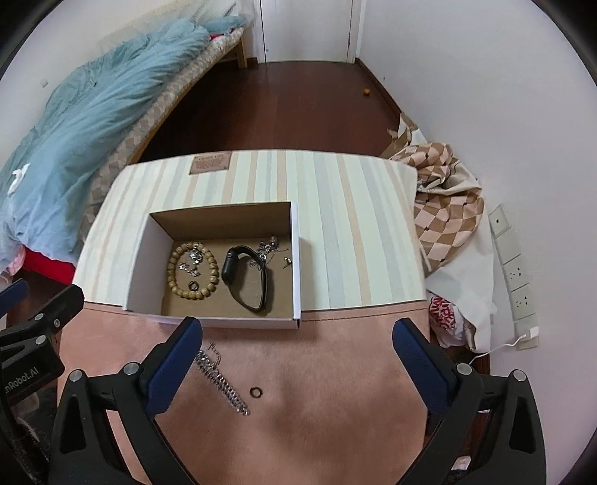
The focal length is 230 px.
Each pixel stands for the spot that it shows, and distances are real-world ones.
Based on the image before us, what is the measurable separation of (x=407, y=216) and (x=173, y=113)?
1681 mm

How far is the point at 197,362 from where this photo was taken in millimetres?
226

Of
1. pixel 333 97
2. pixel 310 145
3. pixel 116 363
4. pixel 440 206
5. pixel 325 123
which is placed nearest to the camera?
pixel 116 363

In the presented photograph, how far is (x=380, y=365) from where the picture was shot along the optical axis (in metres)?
0.22

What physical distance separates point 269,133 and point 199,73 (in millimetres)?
494

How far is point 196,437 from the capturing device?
0.18 m

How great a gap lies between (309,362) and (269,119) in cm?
127.1

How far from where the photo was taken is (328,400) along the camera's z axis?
209 millimetres

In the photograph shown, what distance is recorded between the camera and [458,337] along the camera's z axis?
1.711ft

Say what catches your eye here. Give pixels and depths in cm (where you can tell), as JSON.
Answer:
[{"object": "black watch", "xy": [244, 278], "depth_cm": 26.8}, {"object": "wooden bead bracelet", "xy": [194, 271]}, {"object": "table", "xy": [355, 231], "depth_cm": 29.7}, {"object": "silver chain", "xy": [222, 381]}, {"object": "open cardboard box", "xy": [220, 261]}, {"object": "small ring", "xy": [256, 392]}]

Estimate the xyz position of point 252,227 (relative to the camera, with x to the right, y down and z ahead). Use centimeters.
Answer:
(-5.4, -3.1, 27.0)

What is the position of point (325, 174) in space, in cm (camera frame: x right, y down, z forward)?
(4.4, -12.3, 34.1)

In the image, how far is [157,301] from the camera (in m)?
0.24

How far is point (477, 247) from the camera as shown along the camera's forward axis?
1.835 feet

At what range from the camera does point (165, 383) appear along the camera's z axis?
65mm

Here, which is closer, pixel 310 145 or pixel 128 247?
pixel 128 247

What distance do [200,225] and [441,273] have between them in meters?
0.63

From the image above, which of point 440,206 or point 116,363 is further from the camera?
point 440,206
